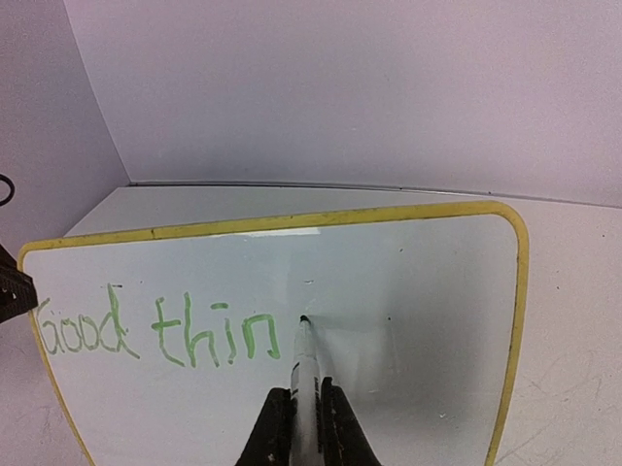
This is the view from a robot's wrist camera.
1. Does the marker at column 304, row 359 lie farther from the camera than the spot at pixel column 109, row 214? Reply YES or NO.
NO
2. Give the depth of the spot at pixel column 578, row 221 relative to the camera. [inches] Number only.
14.7
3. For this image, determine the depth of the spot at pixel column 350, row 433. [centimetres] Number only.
6.8
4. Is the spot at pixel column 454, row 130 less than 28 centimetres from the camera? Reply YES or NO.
NO
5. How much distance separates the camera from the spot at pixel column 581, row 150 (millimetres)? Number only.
386
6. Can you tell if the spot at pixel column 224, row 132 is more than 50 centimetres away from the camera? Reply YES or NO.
YES
